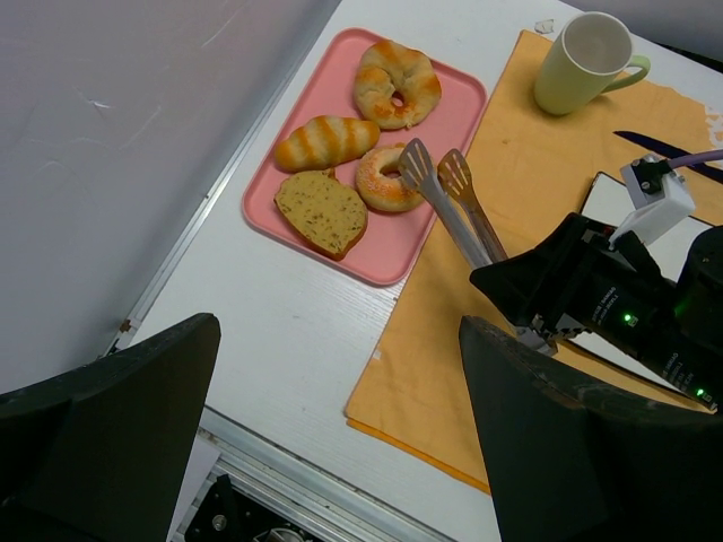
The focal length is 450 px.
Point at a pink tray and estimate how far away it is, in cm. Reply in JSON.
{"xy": [385, 254], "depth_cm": 53.6}
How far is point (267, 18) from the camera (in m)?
0.513
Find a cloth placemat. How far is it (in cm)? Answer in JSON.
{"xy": [536, 160], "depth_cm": 56.5}
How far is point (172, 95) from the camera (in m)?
0.433
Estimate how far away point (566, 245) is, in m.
0.335
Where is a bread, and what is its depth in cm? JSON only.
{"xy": [324, 209], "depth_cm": 52.2}
